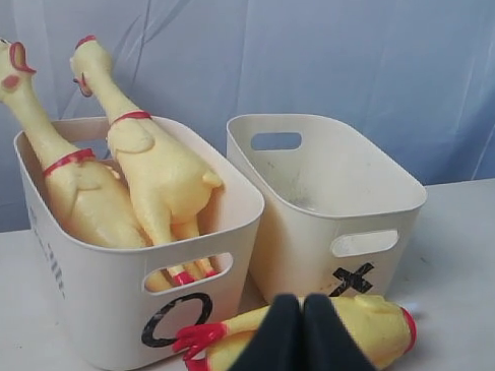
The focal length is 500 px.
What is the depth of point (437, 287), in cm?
64.1
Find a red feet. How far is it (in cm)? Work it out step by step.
Pixel: (195, 337)
Endpoints: (174, 351), (216, 323)
Size in pixels = √((216 − 174)² + (351 − 323)²) = 50 px
Physical size ≈ 4.1 cm
Depth = focal length × physical size ÷ size in pixels = 500 × 4.1 ÷ 50 = 41.0 cm
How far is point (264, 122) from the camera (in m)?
0.661
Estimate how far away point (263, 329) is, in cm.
9.6
